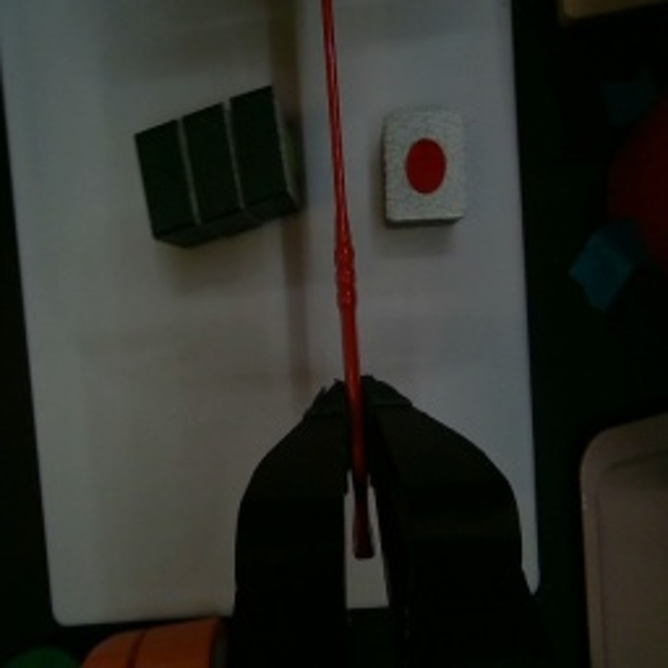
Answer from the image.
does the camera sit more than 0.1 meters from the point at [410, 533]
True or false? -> false
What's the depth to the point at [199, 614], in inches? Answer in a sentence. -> The estimated depth of the point at [199, 614] from the camera is 8.2 inches.
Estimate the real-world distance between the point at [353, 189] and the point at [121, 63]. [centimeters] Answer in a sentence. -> The direct distance between the point at [353, 189] and the point at [121, 63] works out to 12.5 centimeters.
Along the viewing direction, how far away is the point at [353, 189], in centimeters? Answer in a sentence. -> From the lens, the point at [353, 189] is about 19.5 centimeters away.
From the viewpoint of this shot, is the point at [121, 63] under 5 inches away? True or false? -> false
